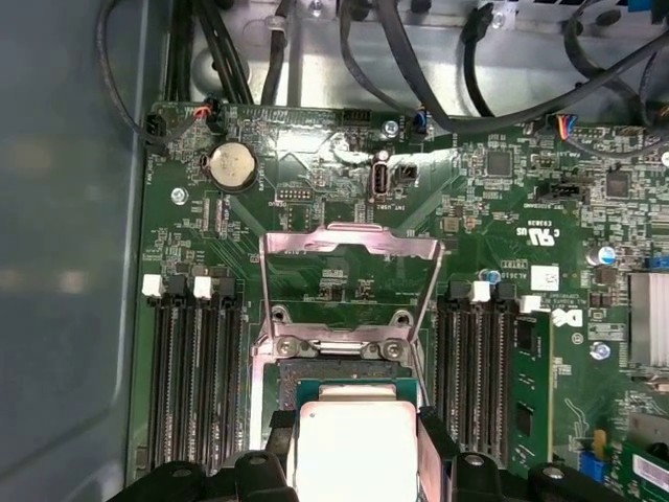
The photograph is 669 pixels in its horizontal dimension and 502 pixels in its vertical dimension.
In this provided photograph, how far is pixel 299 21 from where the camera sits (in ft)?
0.680

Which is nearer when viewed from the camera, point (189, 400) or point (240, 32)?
point (189, 400)

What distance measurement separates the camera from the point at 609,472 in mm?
173

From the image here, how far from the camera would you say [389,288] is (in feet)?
0.616

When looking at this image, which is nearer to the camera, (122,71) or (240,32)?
(122,71)

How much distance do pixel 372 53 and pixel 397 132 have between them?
0.049 metres

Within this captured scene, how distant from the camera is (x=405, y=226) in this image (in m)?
0.191

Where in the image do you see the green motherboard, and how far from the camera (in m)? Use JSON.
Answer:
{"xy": [503, 210], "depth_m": 0.193}

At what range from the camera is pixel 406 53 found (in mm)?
139

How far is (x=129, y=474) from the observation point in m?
0.177

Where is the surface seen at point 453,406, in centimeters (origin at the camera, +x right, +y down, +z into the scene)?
(5.3, 6.7, 18.3)

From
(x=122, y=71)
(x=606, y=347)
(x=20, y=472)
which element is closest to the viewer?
(x=20, y=472)

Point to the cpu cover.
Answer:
(350, 243)

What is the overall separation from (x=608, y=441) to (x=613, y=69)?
0.162m

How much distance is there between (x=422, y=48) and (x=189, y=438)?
0.216 meters

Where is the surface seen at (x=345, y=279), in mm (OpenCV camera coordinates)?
(6, 11, 187)

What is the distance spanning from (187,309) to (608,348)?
0.623 ft

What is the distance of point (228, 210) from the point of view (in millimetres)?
187

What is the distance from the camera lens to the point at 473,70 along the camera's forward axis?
0.200 meters
